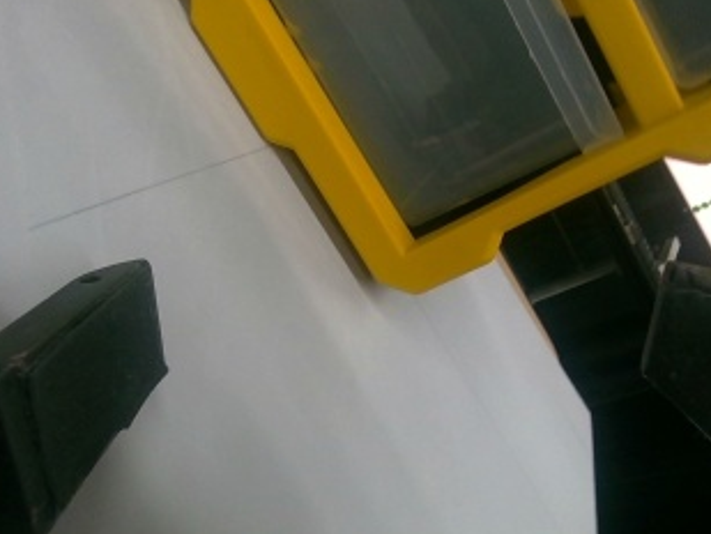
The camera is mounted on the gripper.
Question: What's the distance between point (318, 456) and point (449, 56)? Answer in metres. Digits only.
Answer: 0.131

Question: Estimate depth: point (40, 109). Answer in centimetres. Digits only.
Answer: 11.6

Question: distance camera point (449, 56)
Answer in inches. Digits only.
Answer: 6.4

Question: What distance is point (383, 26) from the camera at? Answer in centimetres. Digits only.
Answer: 16.7

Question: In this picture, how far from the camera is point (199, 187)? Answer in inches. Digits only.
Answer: 5.8

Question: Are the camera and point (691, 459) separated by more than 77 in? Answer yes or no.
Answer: No

